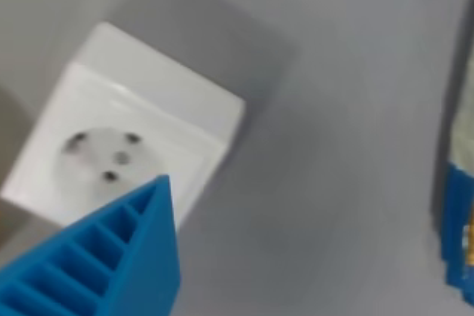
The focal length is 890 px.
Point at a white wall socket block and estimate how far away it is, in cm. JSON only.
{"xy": [130, 116], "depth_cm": 31.4}
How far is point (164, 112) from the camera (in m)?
0.316
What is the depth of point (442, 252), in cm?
37.0
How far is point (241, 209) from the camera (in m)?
0.385
